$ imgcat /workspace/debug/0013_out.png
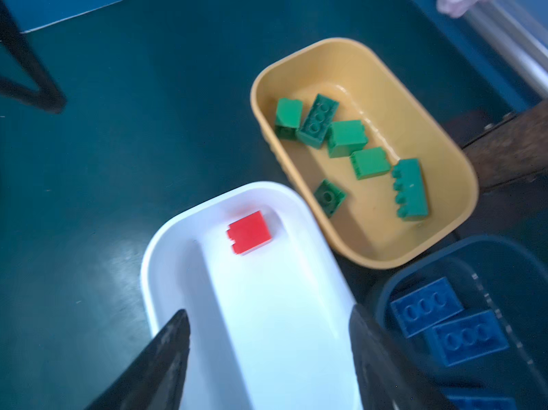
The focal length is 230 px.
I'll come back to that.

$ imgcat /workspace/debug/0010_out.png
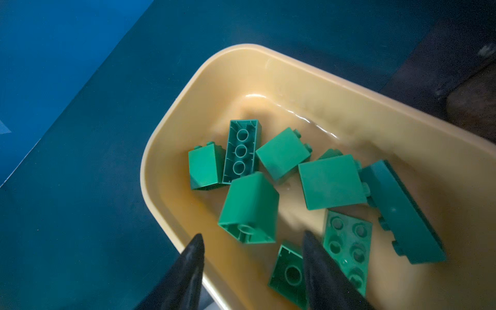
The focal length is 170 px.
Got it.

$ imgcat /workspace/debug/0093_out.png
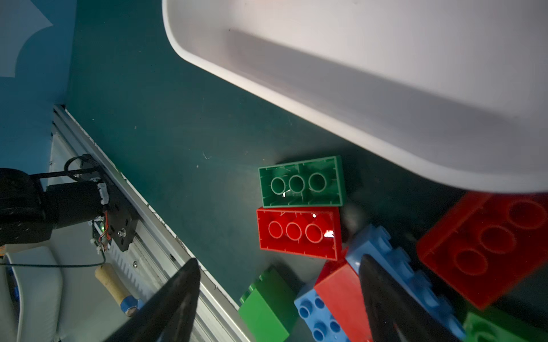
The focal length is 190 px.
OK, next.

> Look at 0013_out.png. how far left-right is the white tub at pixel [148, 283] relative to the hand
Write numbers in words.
Ninety-nine millimetres left
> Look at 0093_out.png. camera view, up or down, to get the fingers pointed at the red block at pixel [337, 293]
Down
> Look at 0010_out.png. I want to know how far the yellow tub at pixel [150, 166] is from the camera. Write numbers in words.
One hundred sixty millimetres
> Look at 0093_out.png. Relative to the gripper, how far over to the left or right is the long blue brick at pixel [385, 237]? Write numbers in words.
Seventy-three millimetres right
